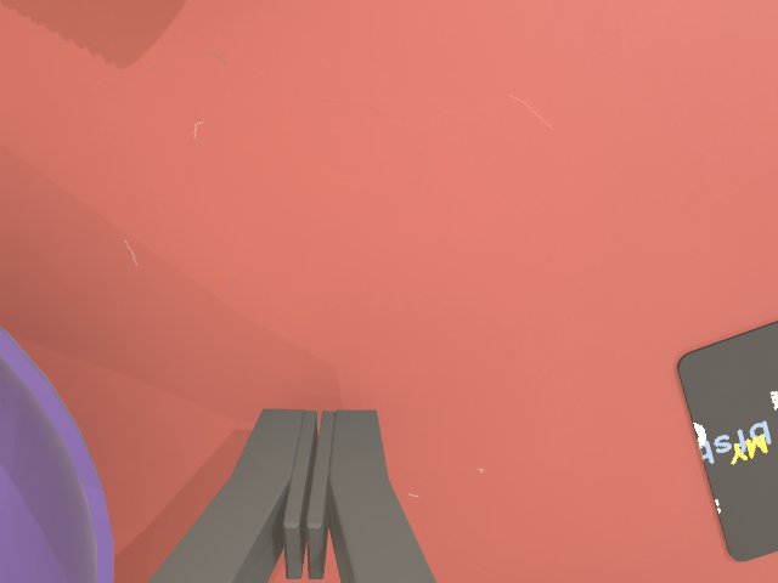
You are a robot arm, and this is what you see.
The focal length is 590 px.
Getting the TCP in line with the spot at <269, 169> takes 0.9 centimeters to the left and 5.0 centimeters up.
The end effector points straight at the spot at <246, 68> after shifting 1.2 centimeters to the left and 6.7 centimeters up.
The lateral shift required before the jaws line up with the spot at <449, 18> is 2.5 centimeters to the right.
For the fingertips to be even with the spot at <269, 169>, the arm must advance 1.6 centimeters.
Looking down the gripper's axis, the fingertips are behind the spot at <246, 68> by 1.9 centimeters.
